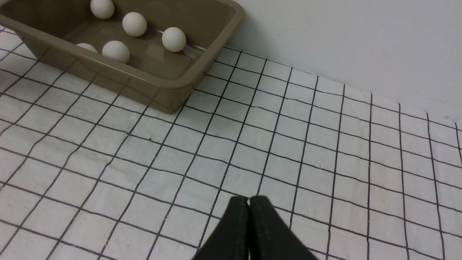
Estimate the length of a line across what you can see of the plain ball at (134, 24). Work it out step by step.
Physical span ≈ 3.9 cm
Edges: (122, 24), (146, 24)
Span in the image = 146 − 122 = 24 px
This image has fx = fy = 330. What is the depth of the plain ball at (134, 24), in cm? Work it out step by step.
Depth = focal length × physical span / span in the image = 330 × 3.9 / 24 = 53.6 cm
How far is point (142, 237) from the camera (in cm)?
36.2
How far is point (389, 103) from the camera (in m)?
0.562
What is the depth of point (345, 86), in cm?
57.3
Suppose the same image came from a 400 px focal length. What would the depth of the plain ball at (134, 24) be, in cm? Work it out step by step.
Depth = focal length × physical span / span in the image = 400 × 3.9 / 24 = 65.0 cm
